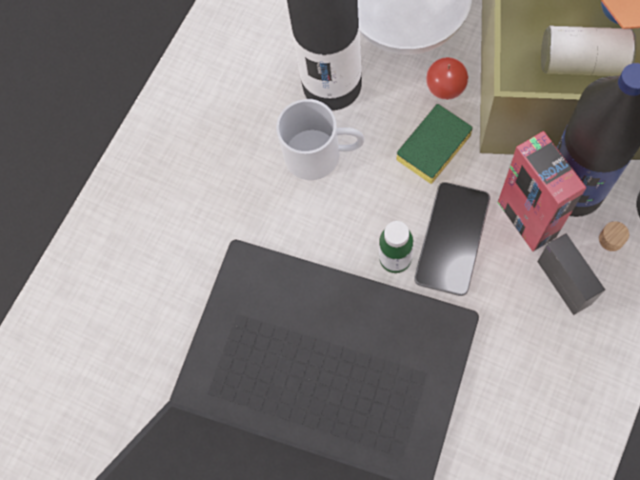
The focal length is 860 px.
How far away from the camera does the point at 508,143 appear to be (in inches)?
46.04

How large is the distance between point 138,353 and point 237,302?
148 millimetres

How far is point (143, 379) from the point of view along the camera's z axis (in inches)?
44.80

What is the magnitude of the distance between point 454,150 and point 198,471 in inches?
21.50

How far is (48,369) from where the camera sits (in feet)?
3.779

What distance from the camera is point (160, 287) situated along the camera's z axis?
1.177m

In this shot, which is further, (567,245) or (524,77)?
(524,77)

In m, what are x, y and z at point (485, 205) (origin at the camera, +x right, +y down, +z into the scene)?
(0.228, -0.048, 1.174)

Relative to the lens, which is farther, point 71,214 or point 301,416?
point 71,214

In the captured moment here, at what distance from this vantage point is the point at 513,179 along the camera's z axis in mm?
1075

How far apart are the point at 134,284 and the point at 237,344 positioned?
172 millimetres

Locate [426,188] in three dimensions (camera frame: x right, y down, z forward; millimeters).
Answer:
(149, -73, 1197)

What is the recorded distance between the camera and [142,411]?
112.4 cm

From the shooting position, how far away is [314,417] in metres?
1.093

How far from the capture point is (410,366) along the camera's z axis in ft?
3.629

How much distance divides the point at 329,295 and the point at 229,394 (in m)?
0.184
